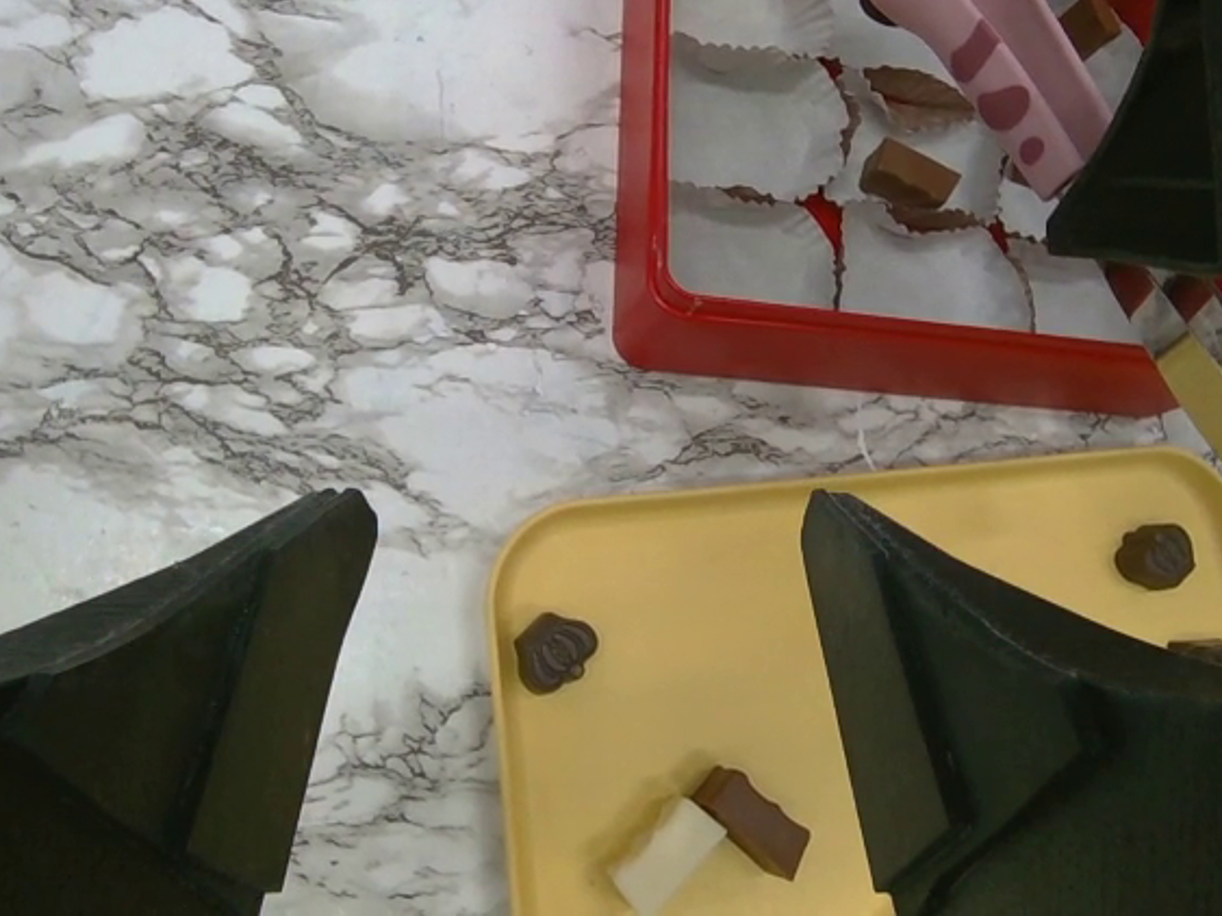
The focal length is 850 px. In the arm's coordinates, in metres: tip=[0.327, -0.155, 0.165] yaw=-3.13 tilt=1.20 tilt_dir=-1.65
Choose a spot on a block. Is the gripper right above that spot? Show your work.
Block: at (752, 821)
Spot straight below the gripper: (503, 595)
Gap right in the image ≈ 0.078 m
Gap up in the image ≈ -0.069 m
Image right, in the arm's axes = (cos(yaw), sin(yaw)) = (cos(-3.13), sin(-3.13)) = (-1.000, -0.012)
Image up, in the arm's axes = (-sin(yaw), cos(yaw)) = (0.012, -1.000)
Move = gap right × image right + gap up × image up = 0.078 × (-1.000, -0.012) + (-0.069) × (0.012, -1.000) = (-0.079, 0.068) m
Goal = tip + move = (0.327, -0.155) + (-0.079, 0.068) = (0.248, -0.087) m
Distance to move = √((-0.079)² + 0.068²) = 0.104 m
Lined up (within 0.02 m)? 0.104 ≥ 0.02, so no
